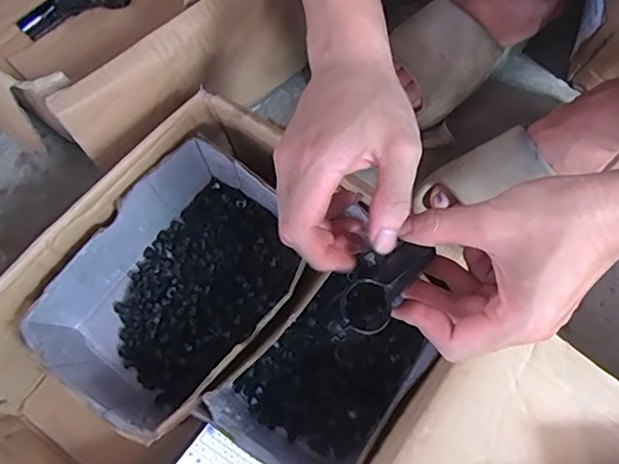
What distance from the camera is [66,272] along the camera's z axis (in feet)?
1.382

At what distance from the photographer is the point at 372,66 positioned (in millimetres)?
311

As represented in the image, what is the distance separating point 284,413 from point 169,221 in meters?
0.212

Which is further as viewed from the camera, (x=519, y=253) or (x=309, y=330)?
(x=309, y=330)

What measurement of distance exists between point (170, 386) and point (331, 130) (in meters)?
0.299

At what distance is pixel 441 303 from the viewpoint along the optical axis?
0.319 metres

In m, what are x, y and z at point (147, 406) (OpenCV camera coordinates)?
(-0.141, 0.151, 0.484)

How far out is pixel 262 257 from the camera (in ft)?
1.654

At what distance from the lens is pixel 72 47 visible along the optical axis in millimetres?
603

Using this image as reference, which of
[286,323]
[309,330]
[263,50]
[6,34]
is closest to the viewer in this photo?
[286,323]

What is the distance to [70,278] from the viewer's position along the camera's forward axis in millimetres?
433

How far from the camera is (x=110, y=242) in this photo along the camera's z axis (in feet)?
1.461

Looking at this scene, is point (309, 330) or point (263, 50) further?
point (263, 50)

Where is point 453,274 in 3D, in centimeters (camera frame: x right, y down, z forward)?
(9.5, 2.6, 33.6)

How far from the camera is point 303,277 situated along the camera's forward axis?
427mm

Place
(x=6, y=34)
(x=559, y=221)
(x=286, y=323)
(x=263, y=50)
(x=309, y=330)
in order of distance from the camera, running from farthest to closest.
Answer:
1. (x=6, y=34)
2. (x=263, y=50)
3. (x=309, y=330)
4. (x=286, y=323)
5. (x=559, y=221)

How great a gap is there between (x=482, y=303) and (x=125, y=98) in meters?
0.344

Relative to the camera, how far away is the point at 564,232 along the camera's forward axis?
26.0cm

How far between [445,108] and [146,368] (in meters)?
0.389

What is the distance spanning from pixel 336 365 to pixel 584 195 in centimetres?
28.0

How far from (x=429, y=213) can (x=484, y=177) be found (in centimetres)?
21.1

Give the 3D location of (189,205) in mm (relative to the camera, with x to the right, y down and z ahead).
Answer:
(-119, -29, 530)
